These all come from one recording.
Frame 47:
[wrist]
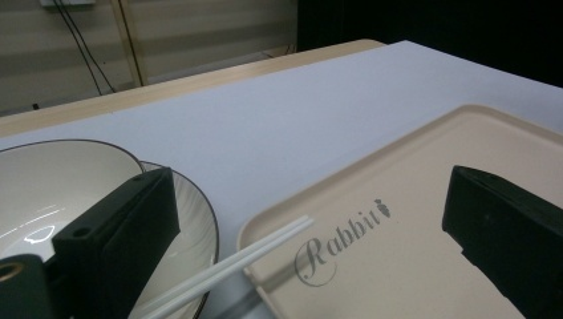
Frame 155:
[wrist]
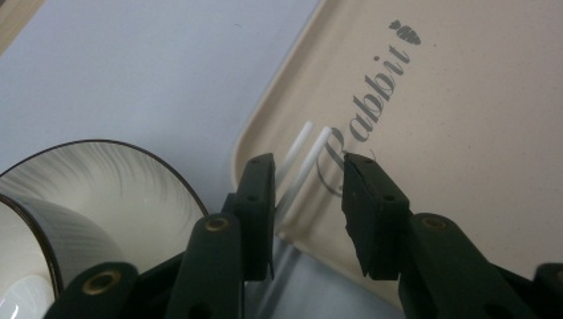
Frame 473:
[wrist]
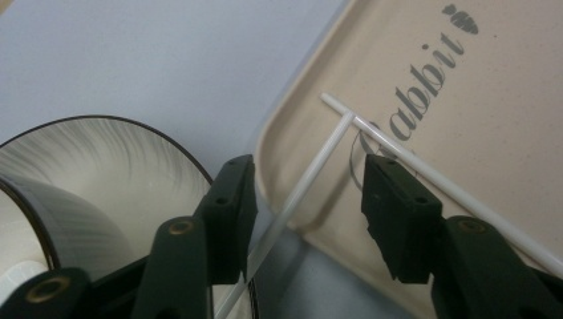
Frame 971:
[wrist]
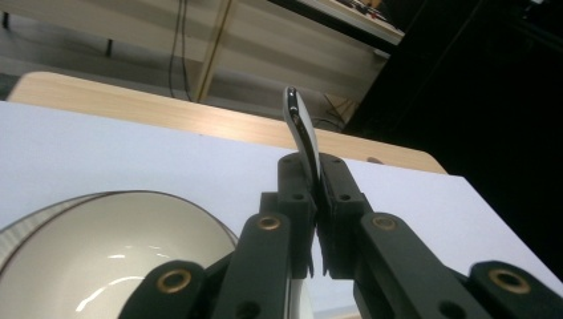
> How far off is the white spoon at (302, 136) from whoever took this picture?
The depth is 88 mm.
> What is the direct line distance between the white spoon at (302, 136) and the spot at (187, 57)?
approx 1480 mm
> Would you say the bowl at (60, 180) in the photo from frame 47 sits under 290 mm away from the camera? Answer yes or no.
yes
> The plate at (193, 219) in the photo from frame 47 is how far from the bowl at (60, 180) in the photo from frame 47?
It comes to 85 mm.
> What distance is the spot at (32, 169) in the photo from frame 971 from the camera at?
Somewhere near 241 mm.
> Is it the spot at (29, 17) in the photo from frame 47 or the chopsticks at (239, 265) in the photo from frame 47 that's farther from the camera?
The farther one is the spot at (29, 17) in the photo from frame 47.
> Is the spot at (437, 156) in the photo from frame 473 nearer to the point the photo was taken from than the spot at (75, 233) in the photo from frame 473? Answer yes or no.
no
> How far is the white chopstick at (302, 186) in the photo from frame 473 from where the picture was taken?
Somewhere near 131 mm.
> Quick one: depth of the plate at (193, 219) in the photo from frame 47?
202 mm.
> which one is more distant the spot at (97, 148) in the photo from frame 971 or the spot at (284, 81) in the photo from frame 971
I think the spot at (284, 81) in the photo from frame 971.
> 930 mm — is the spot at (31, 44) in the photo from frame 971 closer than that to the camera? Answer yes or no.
no
